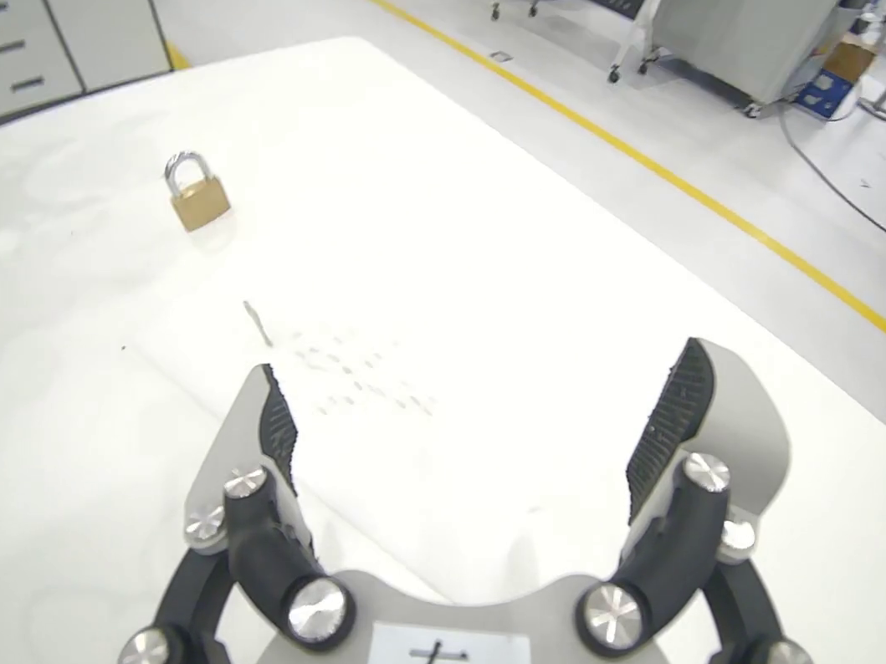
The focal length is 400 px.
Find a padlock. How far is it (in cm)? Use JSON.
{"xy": [198, 203], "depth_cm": 34.6}
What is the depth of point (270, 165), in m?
0.41
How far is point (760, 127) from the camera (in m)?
2.21
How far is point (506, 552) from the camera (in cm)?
23.2
